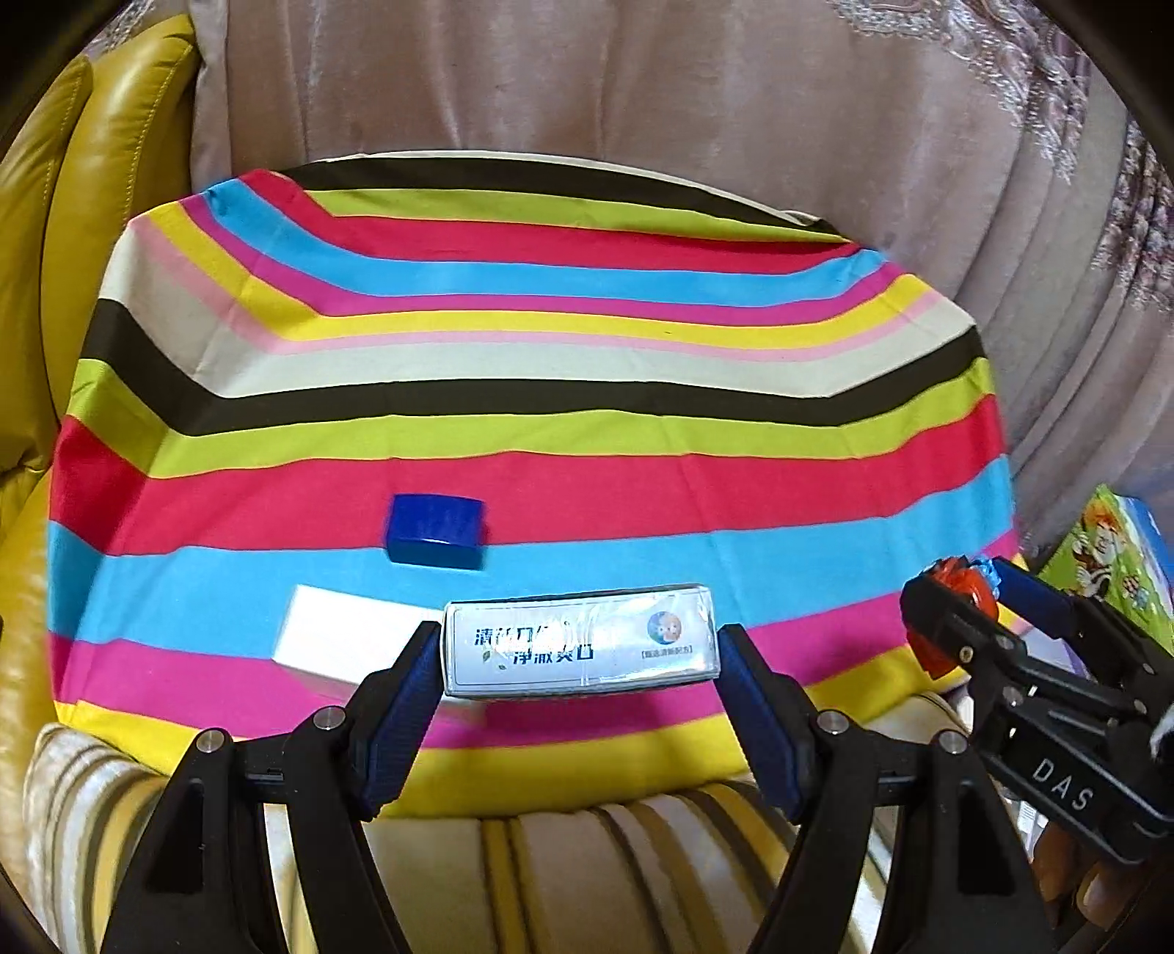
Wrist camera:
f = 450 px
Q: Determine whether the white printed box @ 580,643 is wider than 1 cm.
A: Yes
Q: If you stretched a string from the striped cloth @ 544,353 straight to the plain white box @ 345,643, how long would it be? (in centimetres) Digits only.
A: 29.1
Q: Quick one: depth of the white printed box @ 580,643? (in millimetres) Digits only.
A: 105
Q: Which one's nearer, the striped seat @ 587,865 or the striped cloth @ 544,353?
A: striped seat
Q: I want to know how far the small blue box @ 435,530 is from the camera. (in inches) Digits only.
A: 8.2
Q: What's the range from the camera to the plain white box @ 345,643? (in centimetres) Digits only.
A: 14.9
